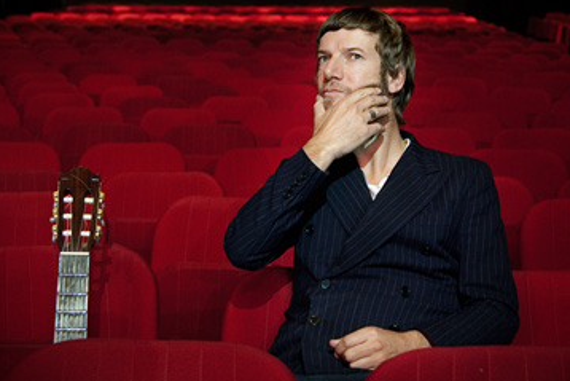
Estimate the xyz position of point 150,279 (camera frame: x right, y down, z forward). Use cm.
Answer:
(-37, 24, 246)

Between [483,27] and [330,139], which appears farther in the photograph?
[483,27]

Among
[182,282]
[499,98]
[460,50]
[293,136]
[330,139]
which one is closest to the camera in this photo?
[330,139]

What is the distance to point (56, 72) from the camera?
25.4 ft

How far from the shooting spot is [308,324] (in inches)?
81.8

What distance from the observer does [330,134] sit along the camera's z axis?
2051 millimetres

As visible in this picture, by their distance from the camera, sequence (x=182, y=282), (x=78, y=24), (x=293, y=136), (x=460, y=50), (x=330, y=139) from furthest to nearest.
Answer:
(x=78, y=24), (x=460, y=50), (x=293, y=136), (x=182, y=282), (x=330, y=139)

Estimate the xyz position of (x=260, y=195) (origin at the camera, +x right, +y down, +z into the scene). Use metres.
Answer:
(-0.06, 0.01, 2.12)

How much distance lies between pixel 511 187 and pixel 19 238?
6.06 feet

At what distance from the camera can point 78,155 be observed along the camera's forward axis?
4.79 meters

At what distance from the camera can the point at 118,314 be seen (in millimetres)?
2438

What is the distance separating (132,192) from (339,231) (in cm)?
168

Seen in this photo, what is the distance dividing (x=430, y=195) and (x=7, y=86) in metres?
5.94

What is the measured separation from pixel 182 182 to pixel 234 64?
5816mm

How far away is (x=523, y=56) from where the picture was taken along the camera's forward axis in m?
9.88

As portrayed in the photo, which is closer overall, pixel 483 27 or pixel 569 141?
pixel 569 141

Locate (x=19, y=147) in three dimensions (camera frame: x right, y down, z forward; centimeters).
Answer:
(-125, -20, 424)

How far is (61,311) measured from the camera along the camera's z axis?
2.16 meters

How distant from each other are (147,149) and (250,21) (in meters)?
14.3

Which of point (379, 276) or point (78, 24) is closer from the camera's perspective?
point (379, 276)

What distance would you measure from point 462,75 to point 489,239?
6.31m

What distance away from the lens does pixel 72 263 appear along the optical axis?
7.22 feet

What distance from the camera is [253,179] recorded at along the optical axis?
414cm
